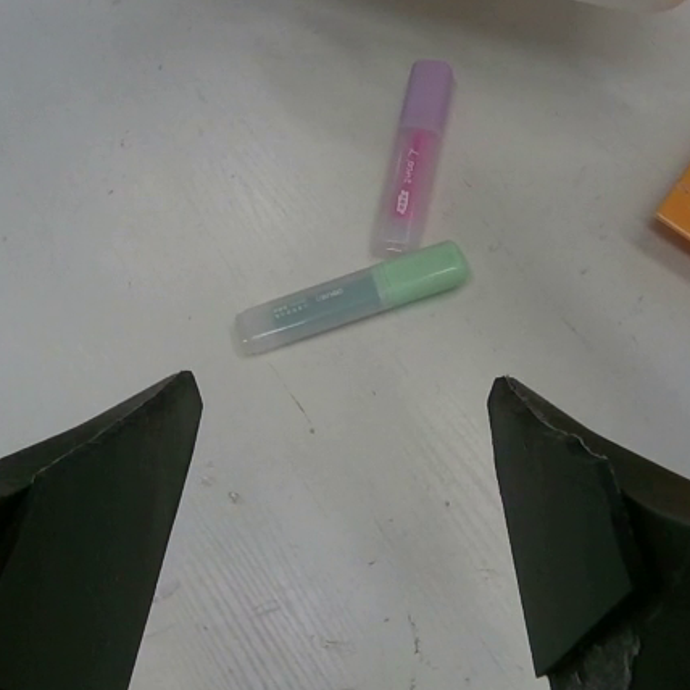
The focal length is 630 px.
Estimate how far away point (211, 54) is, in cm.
38.9
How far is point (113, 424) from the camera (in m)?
0.11
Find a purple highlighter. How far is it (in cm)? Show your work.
Pixel: (431, 79)
Edge pixels: (393, 154), (436, 163)
Span in pixels = sqrt((436 - 393)^2 + (163 - 154)^2) = 44 px
Actual span ≈ 2.3 cm
Depth = focal length * actual span / span in pixels = 630 * 2.3 / 44 = 32.9 cm
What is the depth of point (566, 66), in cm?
36.3
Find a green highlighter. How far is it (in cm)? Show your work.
Pixel: (431, 271)
Edge pixels: (238, 335), (465, 259)
Span in pixels = sqrt((465 - 238)^2 + (335 - 259)^2) = 239 px
Actual span ≈ 12.0 cm
Depth = focal length * actual span / span in pixels = 630 * 12.0 / 239 = 31.6 cm
